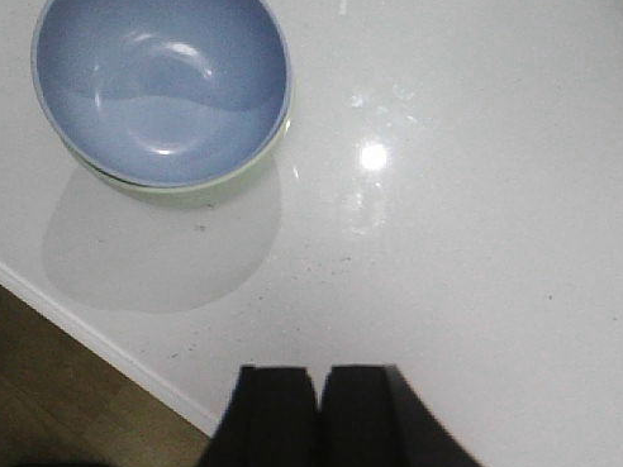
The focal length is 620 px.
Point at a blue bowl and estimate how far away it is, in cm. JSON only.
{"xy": [161, 57], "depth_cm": 38.8}
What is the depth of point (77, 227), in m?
0.38
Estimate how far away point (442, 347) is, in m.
0.35
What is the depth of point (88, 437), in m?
1.08
